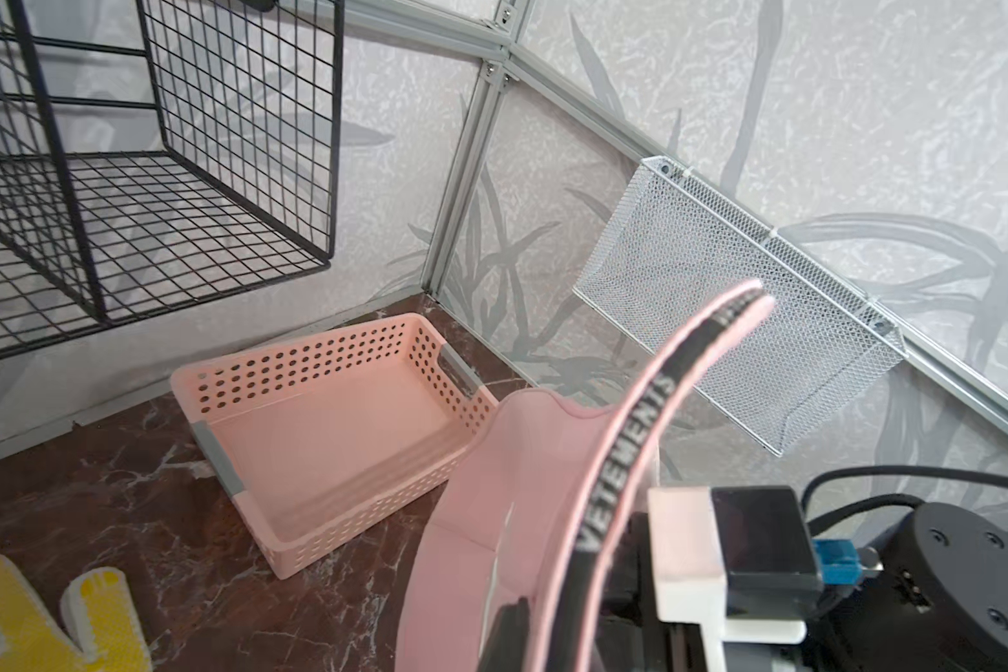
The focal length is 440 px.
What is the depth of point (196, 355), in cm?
52.7
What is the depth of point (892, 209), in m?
0.50
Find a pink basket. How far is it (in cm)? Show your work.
Pixel: (337, 422)
Opposite edges: (220, 480), (447, 344)
Span in the image = sqrt((447 - 220)^2 + (480 - 344)^2) = 265 px
Real span ≈ 30.5 cm
Depth = focal length * real span / span in the image = 440 * 30.5 / 265 = 50.6 cm
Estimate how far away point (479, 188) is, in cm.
74.5
